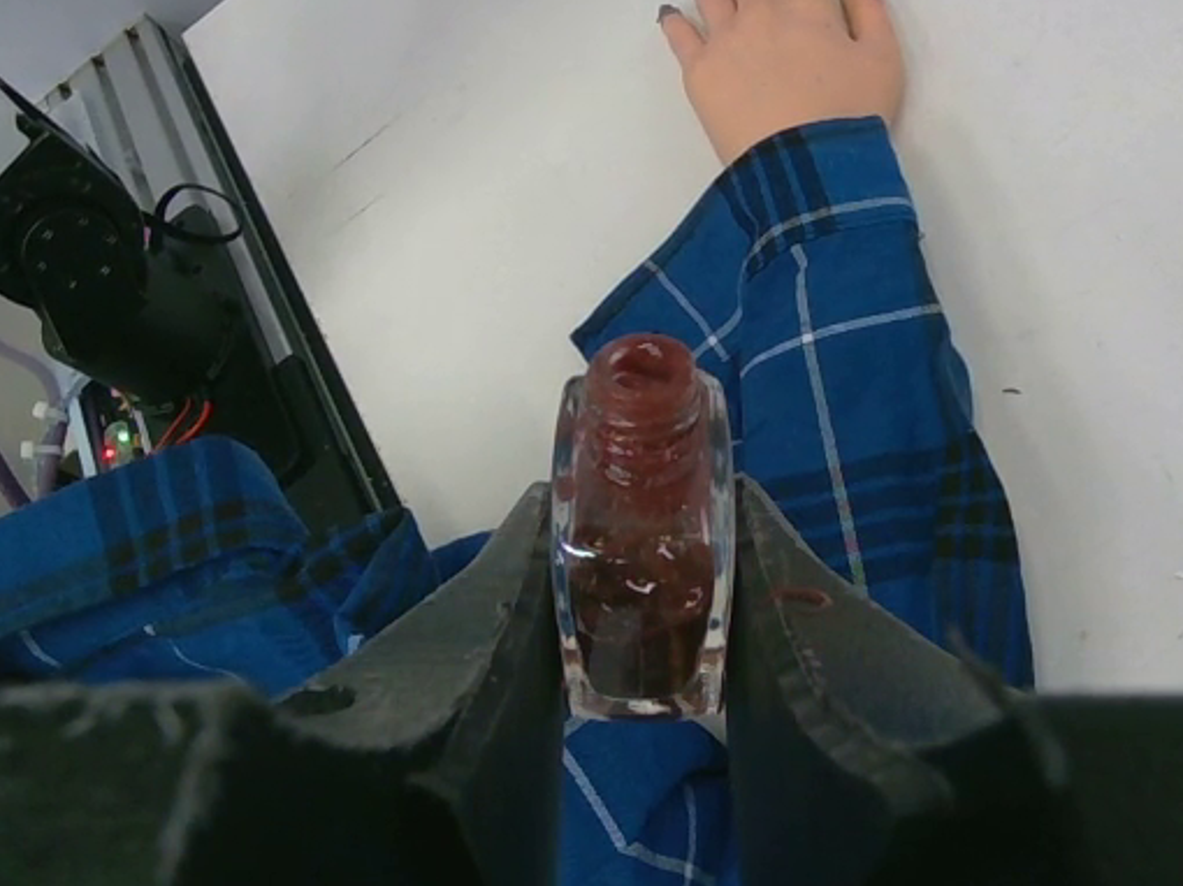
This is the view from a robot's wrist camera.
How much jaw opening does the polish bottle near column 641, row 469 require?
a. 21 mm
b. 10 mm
a
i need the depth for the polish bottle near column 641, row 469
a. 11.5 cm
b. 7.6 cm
a
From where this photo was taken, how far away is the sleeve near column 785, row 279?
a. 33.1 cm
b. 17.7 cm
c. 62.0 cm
a
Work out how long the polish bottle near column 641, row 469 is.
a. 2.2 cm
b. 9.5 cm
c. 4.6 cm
c
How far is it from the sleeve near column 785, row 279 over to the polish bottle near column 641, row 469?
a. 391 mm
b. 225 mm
b
